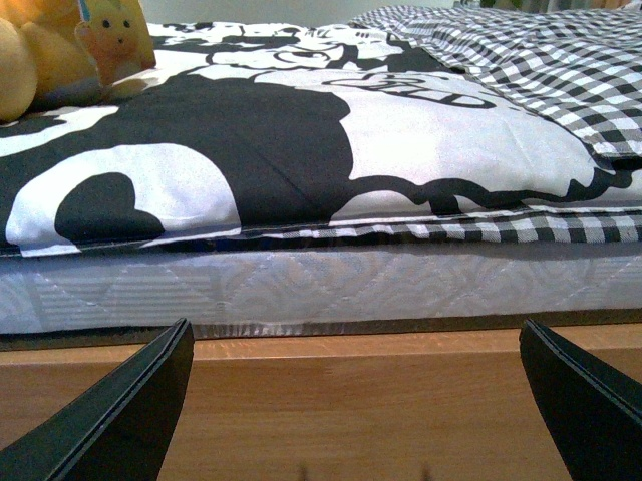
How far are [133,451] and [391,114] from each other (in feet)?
0.774

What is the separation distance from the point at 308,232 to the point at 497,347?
146 millimetres

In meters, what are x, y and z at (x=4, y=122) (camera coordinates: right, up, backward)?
(-0.222, 0.086, -0.277)

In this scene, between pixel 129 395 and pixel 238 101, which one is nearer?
pixel 129 395

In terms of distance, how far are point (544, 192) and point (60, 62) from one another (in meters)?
0.338

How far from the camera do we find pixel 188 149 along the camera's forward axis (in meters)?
0.227

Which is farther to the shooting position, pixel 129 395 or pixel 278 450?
pixel 278 450

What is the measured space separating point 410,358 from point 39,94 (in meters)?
0.323

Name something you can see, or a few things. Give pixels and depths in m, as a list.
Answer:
- tag (115, 34): 0.306 m

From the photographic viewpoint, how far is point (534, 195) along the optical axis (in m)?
0.231

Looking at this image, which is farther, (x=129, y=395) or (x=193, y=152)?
(x=193, y=152)

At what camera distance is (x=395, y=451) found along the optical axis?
0.291 metres

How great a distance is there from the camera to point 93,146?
9.28 inches

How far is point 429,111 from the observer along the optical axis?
0.263m

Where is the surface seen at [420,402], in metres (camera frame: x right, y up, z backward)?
(0.067, -0.106, -0.268)

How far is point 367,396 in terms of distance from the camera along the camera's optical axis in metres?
0.264

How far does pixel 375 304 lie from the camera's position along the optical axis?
0.830ft

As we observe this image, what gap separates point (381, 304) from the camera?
0.254 metres
